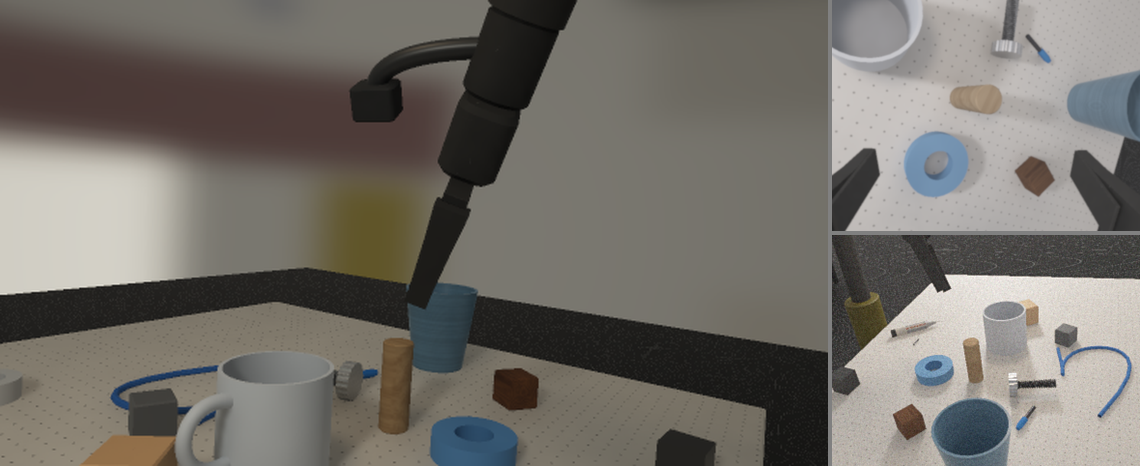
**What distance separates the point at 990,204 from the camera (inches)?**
approximately 11.9 inches

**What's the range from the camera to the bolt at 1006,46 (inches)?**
approximately 9.9 inches

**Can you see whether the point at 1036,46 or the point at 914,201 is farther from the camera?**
the point at 1036,46

